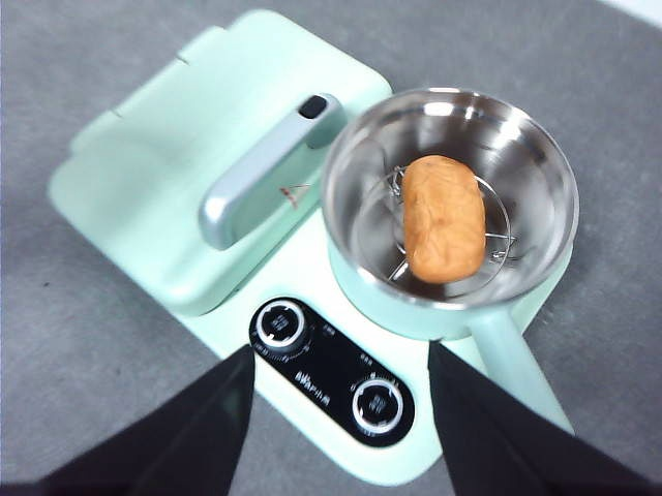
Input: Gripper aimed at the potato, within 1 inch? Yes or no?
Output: no
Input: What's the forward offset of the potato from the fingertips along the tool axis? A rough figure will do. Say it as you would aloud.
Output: seven inches
